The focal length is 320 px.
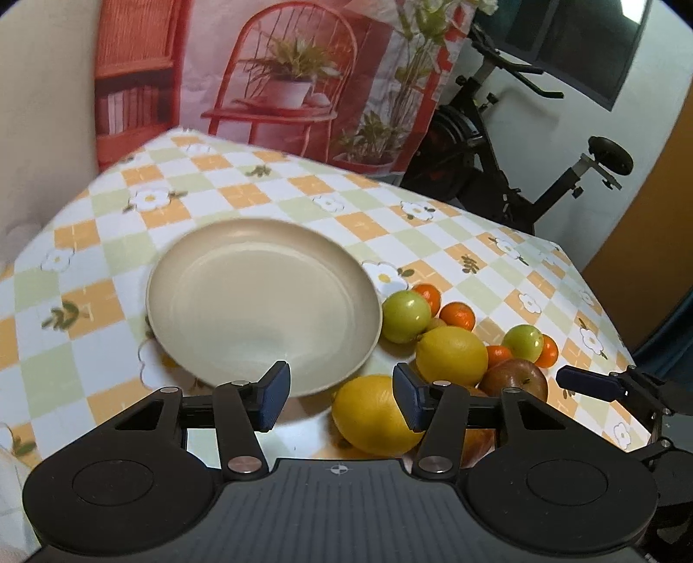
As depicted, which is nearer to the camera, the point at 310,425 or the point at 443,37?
the point at 310,425

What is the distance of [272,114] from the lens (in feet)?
2.705

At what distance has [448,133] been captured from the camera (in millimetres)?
1268

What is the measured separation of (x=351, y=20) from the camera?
27.62 inches

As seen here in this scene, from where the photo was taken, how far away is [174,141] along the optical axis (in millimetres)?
470

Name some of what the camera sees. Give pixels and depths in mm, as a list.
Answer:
- bare plate [260, 303]: 277 mm

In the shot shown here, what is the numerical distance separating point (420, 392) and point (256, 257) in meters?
0.240

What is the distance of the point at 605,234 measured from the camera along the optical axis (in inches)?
43.50

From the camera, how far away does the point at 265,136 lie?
868mm

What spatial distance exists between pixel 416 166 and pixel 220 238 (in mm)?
1378

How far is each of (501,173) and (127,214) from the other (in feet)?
3.886

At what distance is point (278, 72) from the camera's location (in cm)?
72.8

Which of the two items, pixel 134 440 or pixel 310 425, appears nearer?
pixel 134 440

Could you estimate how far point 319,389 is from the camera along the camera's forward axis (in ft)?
0.682

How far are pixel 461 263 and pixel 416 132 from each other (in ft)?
3.450

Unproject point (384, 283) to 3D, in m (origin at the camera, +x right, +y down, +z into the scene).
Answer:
(0.049, -0.010, 0.351)

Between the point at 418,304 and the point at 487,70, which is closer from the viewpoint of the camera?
the point at 418,304

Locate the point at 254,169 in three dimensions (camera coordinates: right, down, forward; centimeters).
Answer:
(-13.0, -18.6, 45.6)
